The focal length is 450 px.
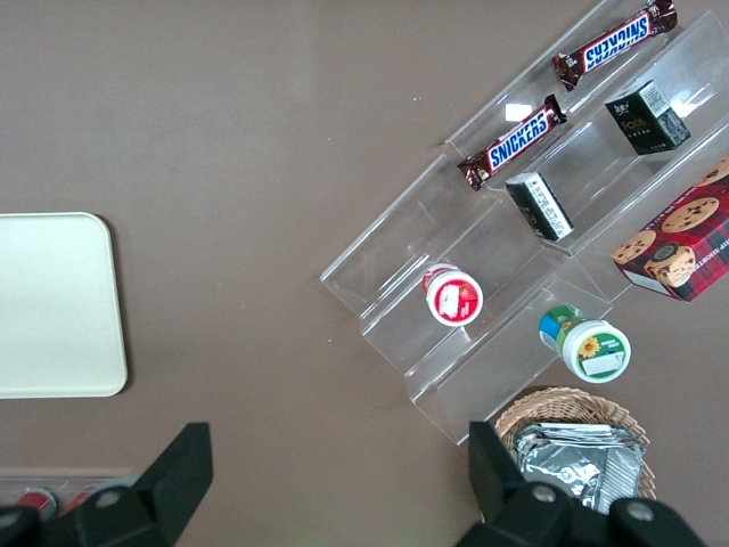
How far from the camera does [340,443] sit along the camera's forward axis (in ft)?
2.145

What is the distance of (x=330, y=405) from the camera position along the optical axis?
0.644 metres

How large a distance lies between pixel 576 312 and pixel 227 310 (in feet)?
1.441

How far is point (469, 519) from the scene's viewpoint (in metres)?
0.679

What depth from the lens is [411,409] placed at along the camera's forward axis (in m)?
0.646

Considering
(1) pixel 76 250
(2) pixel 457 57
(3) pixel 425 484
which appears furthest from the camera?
(3) pixel 425 484

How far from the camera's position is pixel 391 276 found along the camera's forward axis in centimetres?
60.8

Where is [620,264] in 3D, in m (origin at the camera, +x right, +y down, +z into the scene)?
(0.229, -0.005, 0.418)

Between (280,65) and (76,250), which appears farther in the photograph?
(76,250)

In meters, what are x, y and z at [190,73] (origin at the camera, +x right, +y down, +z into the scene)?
(-0.227, -0.248, 0.572)

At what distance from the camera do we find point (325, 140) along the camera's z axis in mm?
582

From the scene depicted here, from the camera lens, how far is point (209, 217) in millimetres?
602

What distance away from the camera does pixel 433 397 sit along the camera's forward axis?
0.567 m

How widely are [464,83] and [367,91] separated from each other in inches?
4.80

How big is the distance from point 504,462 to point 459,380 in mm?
450

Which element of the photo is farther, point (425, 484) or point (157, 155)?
point (425, 484)

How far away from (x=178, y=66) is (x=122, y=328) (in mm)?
357

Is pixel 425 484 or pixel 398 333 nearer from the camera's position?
pixel 398 333

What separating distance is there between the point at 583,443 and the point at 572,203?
0.311 meters

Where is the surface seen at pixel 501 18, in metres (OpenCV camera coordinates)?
(0.160, -0.308, 0.558)

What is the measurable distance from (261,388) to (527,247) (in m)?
0.416

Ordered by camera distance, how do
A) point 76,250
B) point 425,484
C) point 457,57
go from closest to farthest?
point 457,57 < point 76,250 < point 425,484

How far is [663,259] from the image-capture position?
1.187 feet
